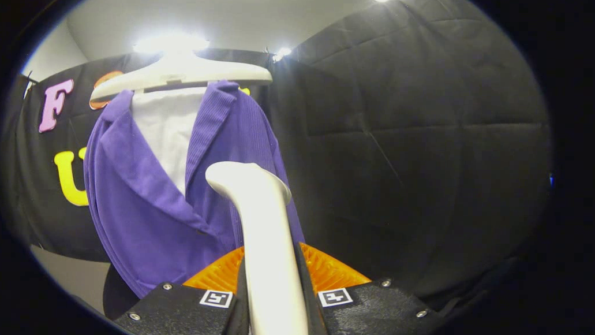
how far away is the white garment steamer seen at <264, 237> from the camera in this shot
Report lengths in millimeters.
111 millimeters

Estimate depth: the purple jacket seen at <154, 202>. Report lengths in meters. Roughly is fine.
0.20 meters

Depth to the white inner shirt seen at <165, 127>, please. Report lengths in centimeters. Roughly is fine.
24 centimeters

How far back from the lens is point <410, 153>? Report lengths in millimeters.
496 millimeters

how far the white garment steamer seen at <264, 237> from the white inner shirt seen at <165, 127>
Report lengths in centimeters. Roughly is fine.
25 centimeters

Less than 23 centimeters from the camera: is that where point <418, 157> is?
No

